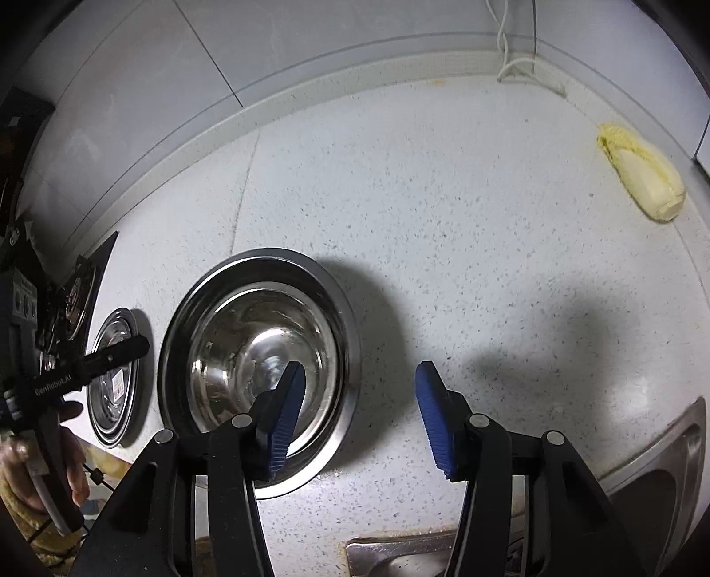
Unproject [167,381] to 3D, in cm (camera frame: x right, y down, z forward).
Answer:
(-15.9, 6.9, 18.3)

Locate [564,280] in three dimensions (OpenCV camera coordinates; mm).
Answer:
(170, -16, 175)

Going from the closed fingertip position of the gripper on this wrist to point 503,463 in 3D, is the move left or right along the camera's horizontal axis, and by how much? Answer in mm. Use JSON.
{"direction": "right", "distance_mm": 39}

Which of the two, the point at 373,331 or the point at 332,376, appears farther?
the point at 373,331

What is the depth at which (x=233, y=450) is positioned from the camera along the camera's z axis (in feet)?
0.20

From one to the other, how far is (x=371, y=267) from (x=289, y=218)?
0.12 m

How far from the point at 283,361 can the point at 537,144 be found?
365 millimetres

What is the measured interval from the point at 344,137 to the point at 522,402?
358 mm

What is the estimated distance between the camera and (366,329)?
0.21 metres

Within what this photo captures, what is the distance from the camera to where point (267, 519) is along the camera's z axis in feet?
0.53

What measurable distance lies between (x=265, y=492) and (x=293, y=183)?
1.020 ft

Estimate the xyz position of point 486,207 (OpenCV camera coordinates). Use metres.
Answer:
(0.120, -0.085, 0.220)

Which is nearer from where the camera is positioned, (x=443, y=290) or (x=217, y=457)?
(x=217, y=457)

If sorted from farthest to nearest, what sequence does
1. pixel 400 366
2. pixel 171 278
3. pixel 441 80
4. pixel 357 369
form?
pixel 441 80 > pixel 171 278 > pixel 400 366 > pixel 357 369

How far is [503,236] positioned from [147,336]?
1.381 ft

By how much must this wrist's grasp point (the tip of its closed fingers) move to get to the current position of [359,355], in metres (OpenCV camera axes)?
(0.001, -0.005, 0.023)

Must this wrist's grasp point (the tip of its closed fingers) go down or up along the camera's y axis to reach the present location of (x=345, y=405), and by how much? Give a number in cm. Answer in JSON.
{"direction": "down", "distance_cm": 2.0}

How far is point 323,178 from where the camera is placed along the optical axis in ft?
0.96

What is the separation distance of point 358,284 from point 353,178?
0.432 feet

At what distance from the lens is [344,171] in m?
0.29

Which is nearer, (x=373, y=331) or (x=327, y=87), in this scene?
(x=373, y=331)

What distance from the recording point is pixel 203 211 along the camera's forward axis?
1.127 ft

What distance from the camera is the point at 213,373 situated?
20.5 cm

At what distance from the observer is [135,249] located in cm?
39.0

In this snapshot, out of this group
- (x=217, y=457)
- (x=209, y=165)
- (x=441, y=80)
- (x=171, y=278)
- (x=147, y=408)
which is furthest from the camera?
(x=209, y=165)

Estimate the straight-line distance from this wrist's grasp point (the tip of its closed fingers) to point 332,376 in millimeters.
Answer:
36

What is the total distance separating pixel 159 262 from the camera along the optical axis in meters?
0.33
